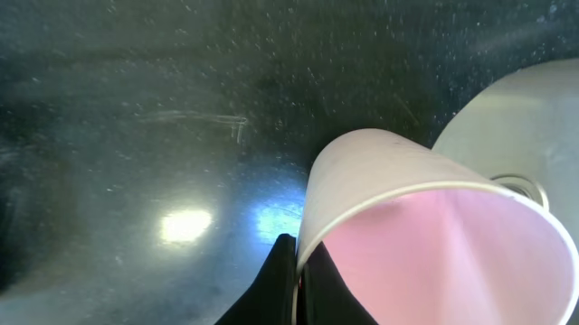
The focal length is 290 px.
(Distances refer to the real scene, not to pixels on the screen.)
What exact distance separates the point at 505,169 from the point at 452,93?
6.1 centimetres

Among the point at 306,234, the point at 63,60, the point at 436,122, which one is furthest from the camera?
the point at 436,122

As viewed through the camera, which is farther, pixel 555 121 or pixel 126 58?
pixel 555 121

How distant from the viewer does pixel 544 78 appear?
15.9 centimetres

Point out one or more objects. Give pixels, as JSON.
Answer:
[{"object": "pink cup", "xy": [425, 225]}]

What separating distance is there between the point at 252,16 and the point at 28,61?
0.10 metres

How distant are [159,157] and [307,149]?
75mm

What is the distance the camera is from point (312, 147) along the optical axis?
15.3cm

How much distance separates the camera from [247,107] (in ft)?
0.48

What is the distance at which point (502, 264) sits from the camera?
0.10m

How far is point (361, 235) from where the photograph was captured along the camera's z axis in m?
0.14

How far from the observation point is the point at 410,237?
128 millimetres

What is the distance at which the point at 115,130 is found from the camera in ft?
0.47

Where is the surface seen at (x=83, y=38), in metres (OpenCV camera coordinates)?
(-0.091, -0.057, 0.132)

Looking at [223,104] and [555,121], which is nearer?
[223,104]

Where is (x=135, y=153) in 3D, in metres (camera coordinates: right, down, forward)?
(-0.073, -0.005, 0.145)

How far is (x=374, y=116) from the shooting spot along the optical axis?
0.15 meters

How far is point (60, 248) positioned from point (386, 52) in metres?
0.20
